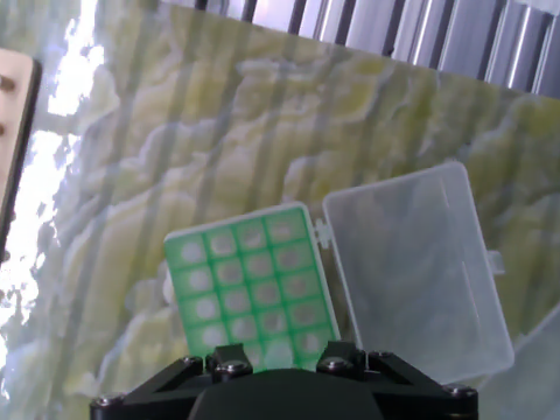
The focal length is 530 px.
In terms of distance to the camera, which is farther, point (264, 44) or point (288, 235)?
point (264, 44)

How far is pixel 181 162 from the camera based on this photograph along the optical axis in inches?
17.41

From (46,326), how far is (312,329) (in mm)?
261

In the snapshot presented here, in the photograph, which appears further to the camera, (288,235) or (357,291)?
(357,291)

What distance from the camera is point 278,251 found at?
30.1cm

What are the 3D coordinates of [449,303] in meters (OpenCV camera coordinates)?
(0.140, 0.077, 0.432)

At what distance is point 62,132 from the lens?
0.447 m

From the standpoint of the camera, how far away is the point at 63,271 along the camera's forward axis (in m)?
0.447

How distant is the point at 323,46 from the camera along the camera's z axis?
43.5cm

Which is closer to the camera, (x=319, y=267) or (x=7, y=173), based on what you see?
(x=319, y=267)

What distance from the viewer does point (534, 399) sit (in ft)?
1.404

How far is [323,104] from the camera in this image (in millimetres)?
436

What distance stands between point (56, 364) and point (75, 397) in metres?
0.031

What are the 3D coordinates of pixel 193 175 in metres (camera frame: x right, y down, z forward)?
(-0.073, -0.029, 0.442)

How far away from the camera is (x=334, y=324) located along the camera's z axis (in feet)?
0.991

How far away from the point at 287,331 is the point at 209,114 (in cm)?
21.4

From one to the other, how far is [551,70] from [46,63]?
1.376 feet

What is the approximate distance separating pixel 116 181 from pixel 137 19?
0.447 ft

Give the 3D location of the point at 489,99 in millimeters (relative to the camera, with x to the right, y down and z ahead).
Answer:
(172, -90, 429)

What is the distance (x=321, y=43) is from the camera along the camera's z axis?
435 mm

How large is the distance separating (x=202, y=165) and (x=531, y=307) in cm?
29.5
